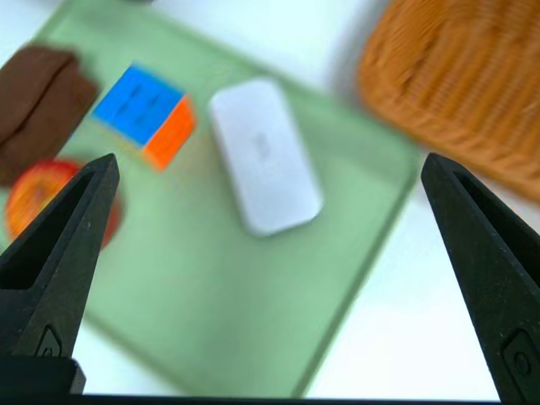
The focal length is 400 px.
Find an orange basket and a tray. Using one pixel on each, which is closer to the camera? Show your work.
Orange basket: at (494, 67), depth ≈ 35.2 cm
Tray: at (221, 301), depth ≈ 31.9 cm
Comparison: 31.9 < 35.2
Answer: tray
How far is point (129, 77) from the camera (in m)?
0.319
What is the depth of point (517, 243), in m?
0.087
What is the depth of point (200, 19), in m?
0.399
